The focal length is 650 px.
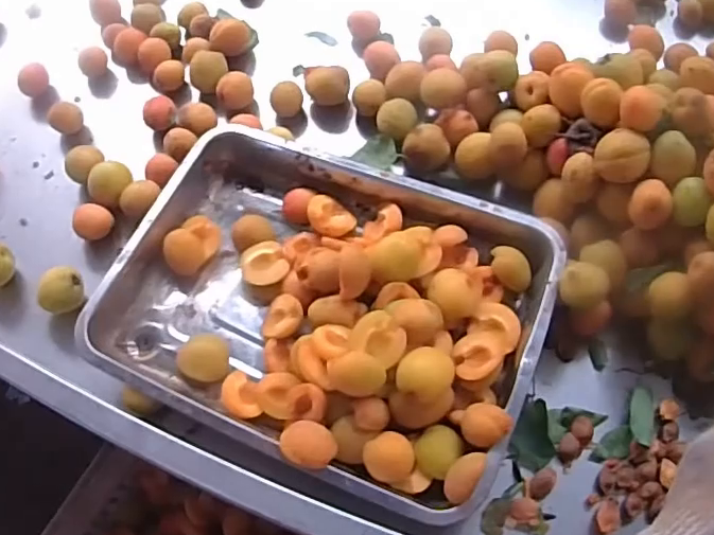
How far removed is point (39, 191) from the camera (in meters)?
0.65

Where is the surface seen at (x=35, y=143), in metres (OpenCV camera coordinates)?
(-0.370, -0.141, 0.682)

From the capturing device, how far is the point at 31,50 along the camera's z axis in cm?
78.4

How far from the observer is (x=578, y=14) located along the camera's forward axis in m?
0.72

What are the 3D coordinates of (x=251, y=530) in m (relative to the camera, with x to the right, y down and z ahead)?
(-0.095, 0.272, 0.626)

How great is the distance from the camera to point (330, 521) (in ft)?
1.41

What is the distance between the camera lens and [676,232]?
0.51 m

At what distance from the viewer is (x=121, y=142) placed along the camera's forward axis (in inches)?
27.05

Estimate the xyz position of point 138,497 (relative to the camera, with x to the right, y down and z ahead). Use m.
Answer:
(-0.240, 0.275, 0.700)

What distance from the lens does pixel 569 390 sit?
20.71 inches

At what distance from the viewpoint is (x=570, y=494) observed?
47.4cm

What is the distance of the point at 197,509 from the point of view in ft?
2.05
